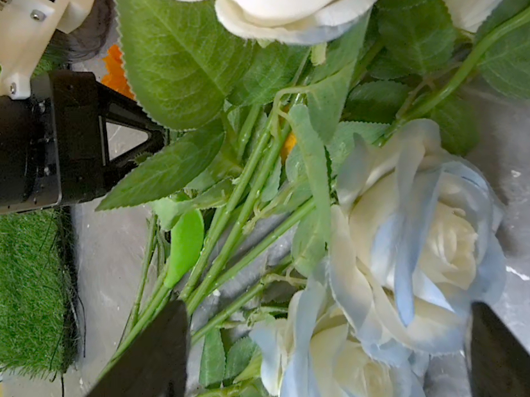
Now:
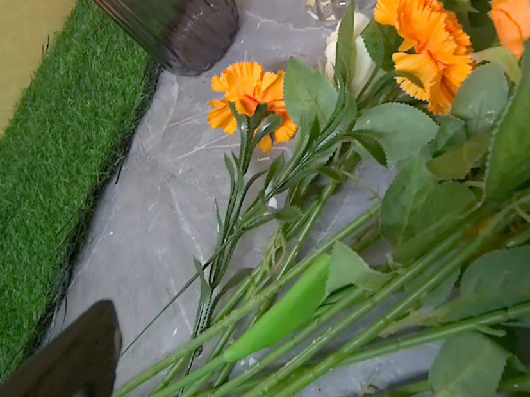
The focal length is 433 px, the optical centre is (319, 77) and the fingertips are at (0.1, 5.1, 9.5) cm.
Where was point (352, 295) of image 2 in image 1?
[218, 214]
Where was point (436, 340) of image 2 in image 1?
[296, 221]
